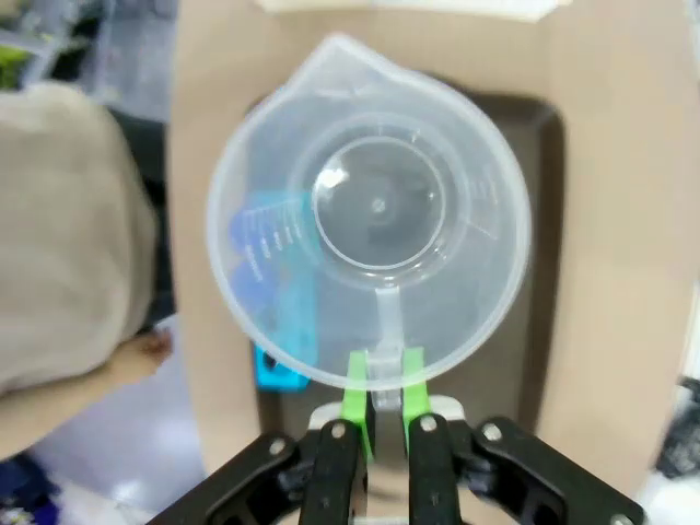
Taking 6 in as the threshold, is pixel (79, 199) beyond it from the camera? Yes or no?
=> Yes
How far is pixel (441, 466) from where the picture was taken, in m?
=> 0.087 m
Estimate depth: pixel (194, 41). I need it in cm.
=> 34.5 cm
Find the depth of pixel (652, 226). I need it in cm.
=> 33.3 cm
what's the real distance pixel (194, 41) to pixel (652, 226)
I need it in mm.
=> 517 mm
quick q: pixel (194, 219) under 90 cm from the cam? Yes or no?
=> Yes
